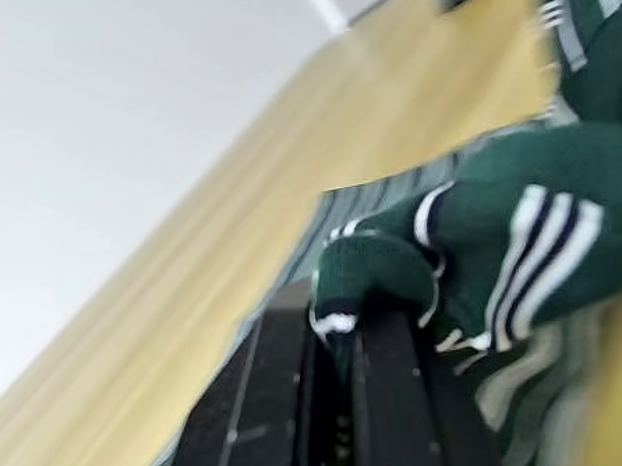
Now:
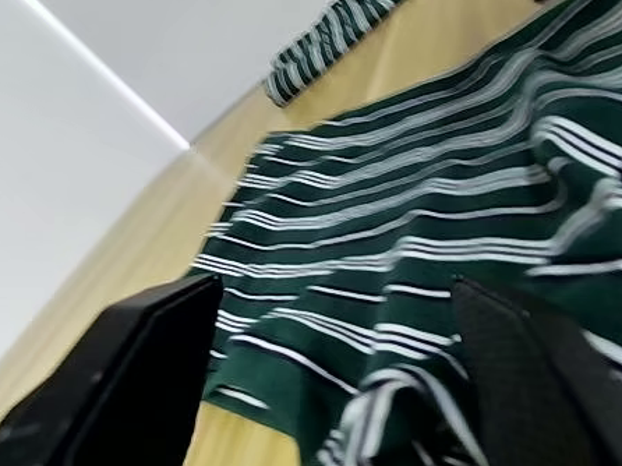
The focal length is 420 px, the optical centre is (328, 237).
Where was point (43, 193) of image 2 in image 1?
[226, 53]
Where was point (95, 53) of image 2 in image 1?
out of view
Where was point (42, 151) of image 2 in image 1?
[228, 15]
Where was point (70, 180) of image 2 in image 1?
[245, 45]
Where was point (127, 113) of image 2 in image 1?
out of view
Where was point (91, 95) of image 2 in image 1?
out of view
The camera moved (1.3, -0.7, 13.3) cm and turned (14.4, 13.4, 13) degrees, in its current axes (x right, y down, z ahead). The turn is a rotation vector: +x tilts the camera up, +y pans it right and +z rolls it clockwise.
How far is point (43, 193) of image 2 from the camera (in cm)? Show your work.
Match in image 1: (226, 53)
Lens distortion: small
With the camera's turn undone = (226, 53) rotated by (-14.4, -13.4, -13) degrees = (96, 196)
Parallax in x = 96 - 43 = 53 px
Pixels from centre = 96 - 328 = -232 px
Depth = (focal length * move right - pixels from centre * move ahead) / parallax = (420 * 1.3 - (-232) * 13.3) / 53 = (546 - (-3085.6)) / 53 = 3631.6 / 53 = 68.5 cm
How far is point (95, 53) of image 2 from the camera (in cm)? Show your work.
Match in image 1: out of view, so can't triangulate
Depth by eye: about 86.4 cm
